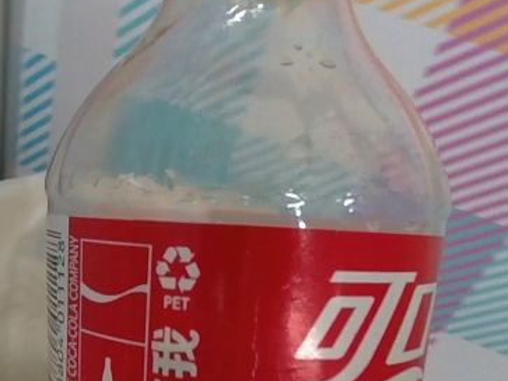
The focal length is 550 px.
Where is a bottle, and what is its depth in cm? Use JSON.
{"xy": [247, 188], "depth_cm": 6.0}
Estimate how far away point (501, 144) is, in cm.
30.1
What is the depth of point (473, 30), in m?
0.275
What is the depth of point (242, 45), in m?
0.068
